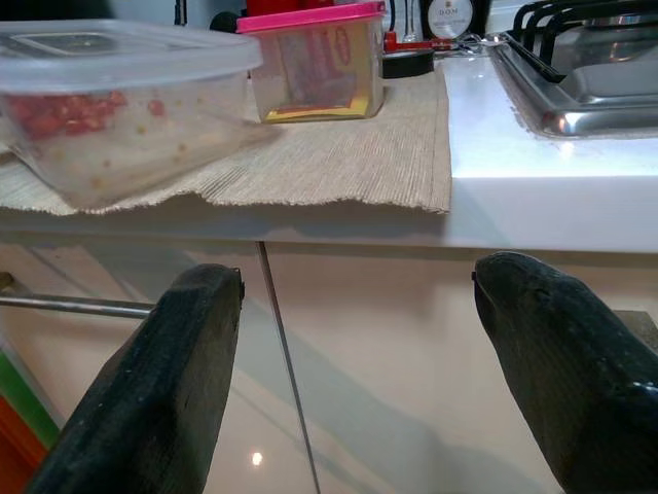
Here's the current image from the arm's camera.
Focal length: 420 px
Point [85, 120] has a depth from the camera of 18.8 centimeters.
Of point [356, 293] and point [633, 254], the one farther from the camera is point [356, 293].
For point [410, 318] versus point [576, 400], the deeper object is point [410, 318].
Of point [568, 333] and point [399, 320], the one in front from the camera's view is point [568, 333].
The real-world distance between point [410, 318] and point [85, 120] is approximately 19.4 centimeters.
